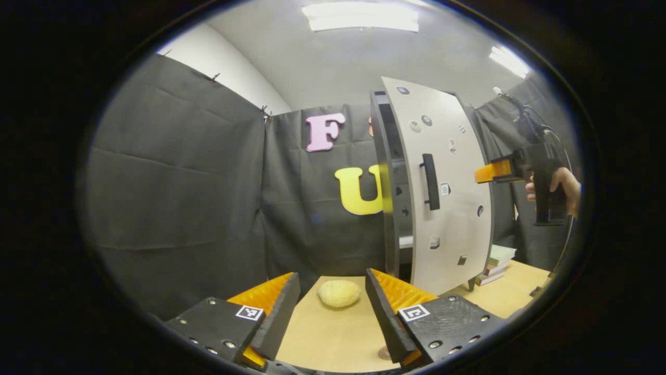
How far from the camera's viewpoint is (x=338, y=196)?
0.989 meters

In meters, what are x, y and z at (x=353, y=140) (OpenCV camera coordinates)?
(0.141, -0.367, 1.066)

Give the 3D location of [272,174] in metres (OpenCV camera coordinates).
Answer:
(-0.407, -0.115, 1.080)

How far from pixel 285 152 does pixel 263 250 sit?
2.570 ft

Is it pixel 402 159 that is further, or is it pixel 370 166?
pixel 370 166

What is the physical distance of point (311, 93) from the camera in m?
2.336

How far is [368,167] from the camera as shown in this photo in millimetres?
997

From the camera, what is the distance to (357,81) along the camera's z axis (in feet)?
6.576

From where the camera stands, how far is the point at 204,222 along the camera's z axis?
0.607 meters

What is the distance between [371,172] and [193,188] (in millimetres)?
975

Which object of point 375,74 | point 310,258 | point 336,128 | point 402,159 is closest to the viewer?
point 402,159

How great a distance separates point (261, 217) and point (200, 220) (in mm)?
474

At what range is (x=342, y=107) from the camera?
3.810 feet

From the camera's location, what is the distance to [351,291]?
0.576 meters

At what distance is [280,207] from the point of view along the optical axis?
102.5 cm

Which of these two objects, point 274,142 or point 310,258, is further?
point 274,142

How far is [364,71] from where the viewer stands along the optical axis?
175.9cm

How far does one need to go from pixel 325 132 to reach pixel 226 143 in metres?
0.672

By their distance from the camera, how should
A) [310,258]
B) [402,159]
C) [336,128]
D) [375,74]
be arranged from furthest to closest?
[375,74] → [336,128] → [310,258] → [402,159]

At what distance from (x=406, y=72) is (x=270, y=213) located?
261.0 centimetres

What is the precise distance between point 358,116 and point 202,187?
112.9cm

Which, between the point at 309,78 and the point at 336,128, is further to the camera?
the point at 309,78

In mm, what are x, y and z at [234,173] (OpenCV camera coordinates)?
(-582, -104, 867)
